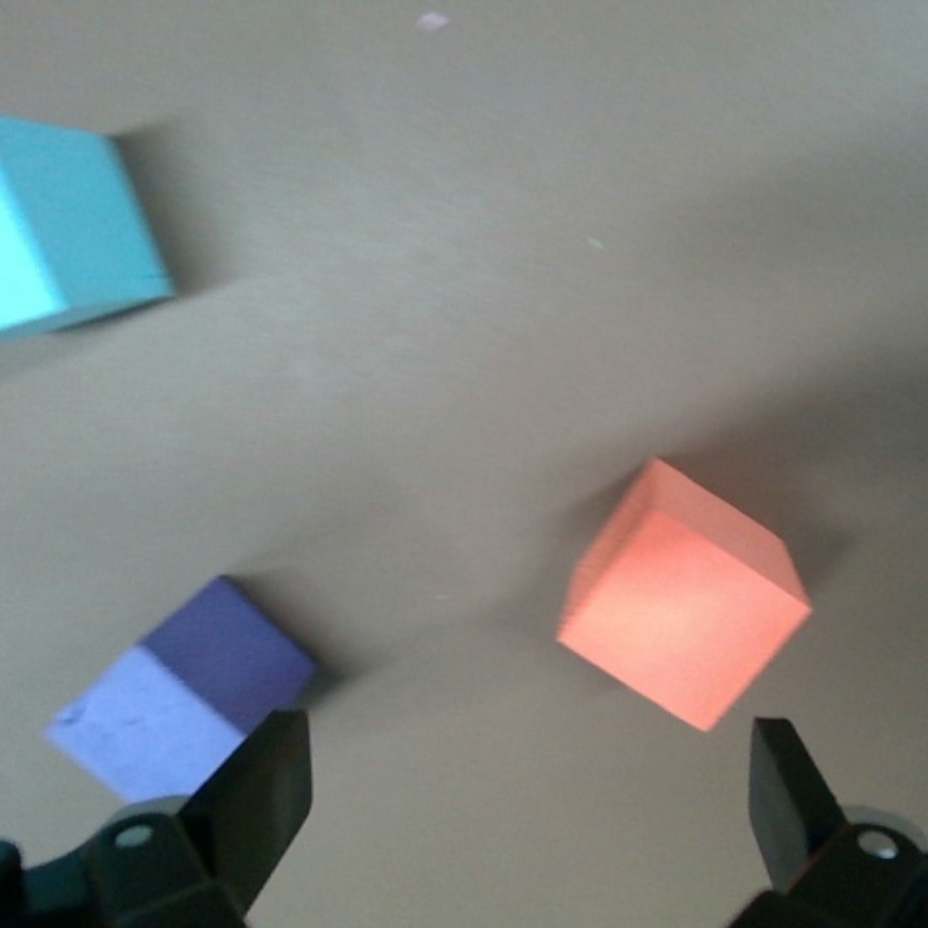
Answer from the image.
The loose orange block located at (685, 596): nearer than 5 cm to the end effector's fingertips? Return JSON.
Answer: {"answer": false}
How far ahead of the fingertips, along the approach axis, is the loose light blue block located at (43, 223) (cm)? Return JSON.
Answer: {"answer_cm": 7.8}
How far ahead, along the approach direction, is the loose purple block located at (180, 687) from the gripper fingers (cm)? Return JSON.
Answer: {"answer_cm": 10.7}
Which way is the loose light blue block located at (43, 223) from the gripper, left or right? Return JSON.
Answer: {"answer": "left"}
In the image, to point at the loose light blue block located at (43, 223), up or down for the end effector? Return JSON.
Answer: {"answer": "up"}
